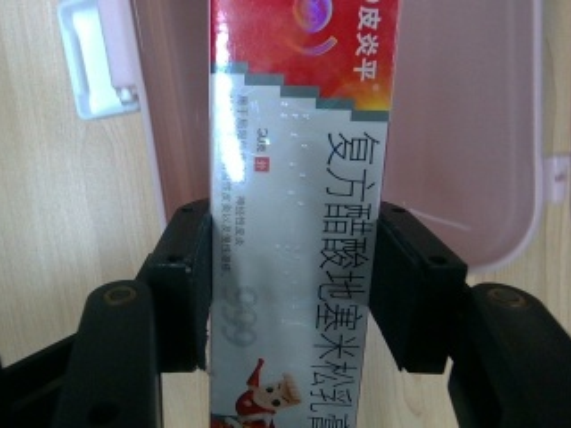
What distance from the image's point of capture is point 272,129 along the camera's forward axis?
86 mm

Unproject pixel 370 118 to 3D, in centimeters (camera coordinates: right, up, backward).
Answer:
(1.8, 2.1, -8.7)

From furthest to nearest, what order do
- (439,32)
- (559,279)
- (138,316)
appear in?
(559,279), (439,32), (138,316)

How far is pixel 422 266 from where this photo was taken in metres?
0.075

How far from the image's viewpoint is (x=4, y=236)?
0.246 m

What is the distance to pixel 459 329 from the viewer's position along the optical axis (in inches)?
2.97

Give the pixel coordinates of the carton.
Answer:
[304, 179]

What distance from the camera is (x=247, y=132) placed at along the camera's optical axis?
0.086 m

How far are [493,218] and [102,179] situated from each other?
0.296 metres

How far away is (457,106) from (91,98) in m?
0.252

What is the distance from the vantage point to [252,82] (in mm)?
84

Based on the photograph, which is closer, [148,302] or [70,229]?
[148,302]

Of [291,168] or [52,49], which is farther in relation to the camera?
[52,49]

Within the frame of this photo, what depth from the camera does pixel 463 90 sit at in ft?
0.963

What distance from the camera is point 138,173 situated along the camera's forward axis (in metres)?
0.258

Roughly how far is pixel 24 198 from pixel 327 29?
0.248 meters

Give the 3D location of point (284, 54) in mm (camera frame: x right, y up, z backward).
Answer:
(0, 34, -83)

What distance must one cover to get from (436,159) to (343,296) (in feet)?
0.771
